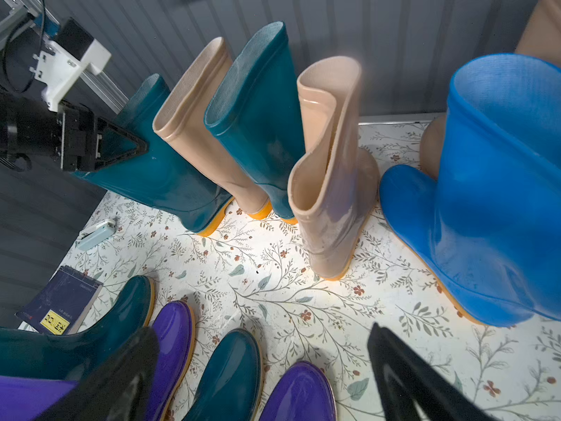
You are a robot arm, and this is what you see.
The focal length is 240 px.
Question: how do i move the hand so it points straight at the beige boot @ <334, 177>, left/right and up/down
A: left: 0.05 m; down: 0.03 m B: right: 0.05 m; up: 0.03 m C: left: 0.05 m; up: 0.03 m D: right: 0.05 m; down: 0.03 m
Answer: B

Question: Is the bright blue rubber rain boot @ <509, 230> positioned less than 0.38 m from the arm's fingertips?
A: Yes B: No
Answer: A

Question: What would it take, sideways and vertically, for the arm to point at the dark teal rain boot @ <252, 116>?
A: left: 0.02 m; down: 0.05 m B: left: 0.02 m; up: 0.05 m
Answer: B

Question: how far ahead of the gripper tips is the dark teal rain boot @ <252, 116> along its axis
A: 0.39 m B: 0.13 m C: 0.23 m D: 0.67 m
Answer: C

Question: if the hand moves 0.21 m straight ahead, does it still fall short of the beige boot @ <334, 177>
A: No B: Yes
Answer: A

